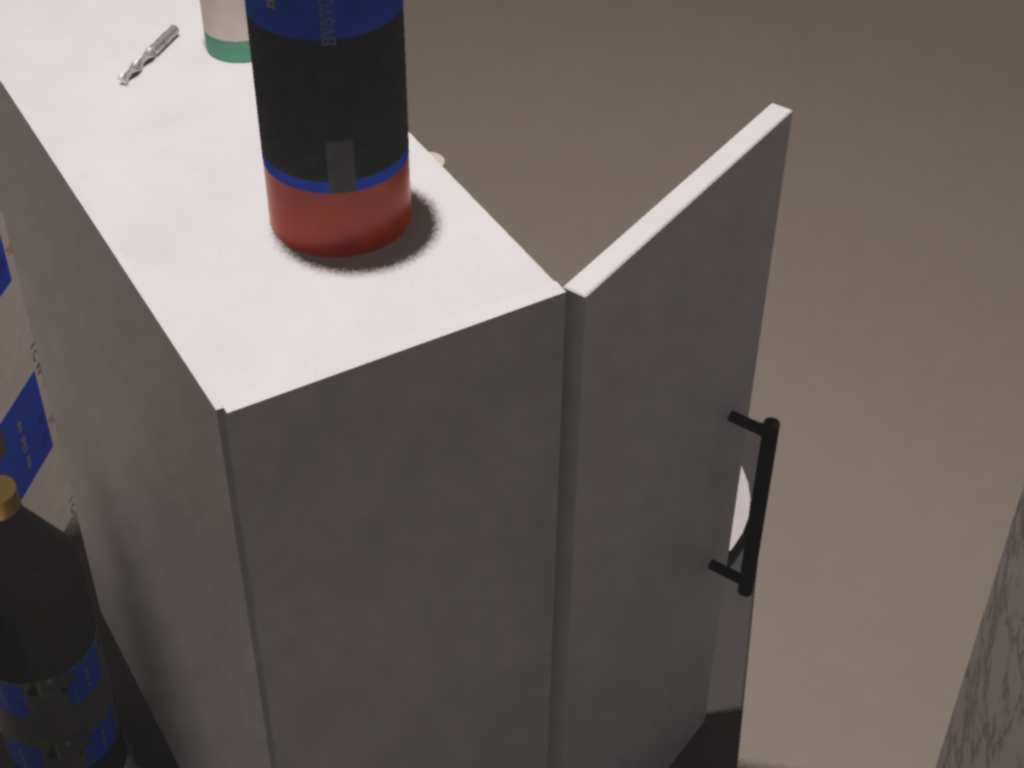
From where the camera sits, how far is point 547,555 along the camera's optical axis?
934 millimetres

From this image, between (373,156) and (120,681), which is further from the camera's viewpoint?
(120,681)

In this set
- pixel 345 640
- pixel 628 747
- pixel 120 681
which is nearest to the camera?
pixel 345 640

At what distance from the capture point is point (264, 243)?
32.97 inches

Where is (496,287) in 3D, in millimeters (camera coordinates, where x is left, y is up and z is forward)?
(8, 49, 811)

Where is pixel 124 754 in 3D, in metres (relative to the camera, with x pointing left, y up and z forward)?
(0.314, -0.300, 1.295)

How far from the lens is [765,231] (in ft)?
3.23

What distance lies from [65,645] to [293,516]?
1.425 feet

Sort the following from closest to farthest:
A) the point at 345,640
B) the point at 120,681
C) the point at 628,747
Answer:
the point at 345,640
the point at 628,747
the point at 120,681

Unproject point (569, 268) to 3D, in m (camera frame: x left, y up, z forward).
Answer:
(-0.116, 0.233, 3.223)

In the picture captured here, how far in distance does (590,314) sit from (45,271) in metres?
0.42

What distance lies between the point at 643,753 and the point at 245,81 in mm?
593

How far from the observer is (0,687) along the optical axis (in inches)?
46.30

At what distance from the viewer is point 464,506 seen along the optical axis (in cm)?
86.8

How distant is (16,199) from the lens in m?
1.06

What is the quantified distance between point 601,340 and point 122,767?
0.67 m

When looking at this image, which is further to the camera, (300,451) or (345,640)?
(345,640)

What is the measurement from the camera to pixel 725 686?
1363 millimetres

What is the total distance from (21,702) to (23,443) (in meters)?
0.53

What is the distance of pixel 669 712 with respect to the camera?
1.24 metres

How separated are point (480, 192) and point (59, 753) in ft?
7.61

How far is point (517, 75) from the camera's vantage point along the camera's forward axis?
3.79 m

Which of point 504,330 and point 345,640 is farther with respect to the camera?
point 345,640
